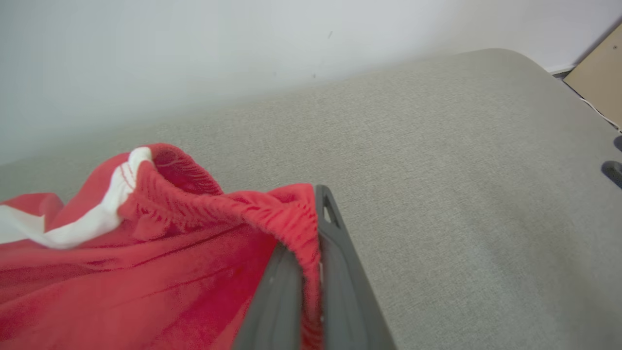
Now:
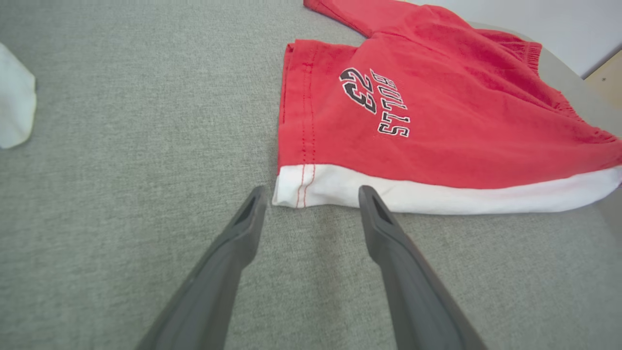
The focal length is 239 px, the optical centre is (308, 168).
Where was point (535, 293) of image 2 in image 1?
out of view
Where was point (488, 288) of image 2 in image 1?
out of view
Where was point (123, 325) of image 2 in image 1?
out of view
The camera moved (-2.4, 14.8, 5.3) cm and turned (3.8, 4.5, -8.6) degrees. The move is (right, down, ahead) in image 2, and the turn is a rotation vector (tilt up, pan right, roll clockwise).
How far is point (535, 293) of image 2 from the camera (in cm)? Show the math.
Match in image 1: out of view, so can't triangulate
Depth by eye ≈ 14.2 cm
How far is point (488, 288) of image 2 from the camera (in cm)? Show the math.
Match in image 1: out of view, so can't triangulate
Depth by eye ≈ 13.3 cm
